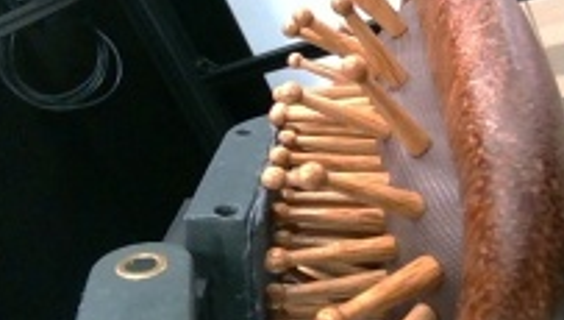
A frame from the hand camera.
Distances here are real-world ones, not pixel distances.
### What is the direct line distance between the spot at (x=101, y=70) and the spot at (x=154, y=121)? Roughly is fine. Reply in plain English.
From the spot at (x=101, y=70) to the spot at (x=154, y=121) it is 17 cm.

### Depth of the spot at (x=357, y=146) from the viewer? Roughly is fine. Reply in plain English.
The depth of the spot at (x=357, y=146) is 9 cm.

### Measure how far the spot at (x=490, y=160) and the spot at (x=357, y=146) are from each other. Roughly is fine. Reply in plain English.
The distance from the spot at (x=490, y=160) to the spot at (x=357, y=146) is 3 cm.

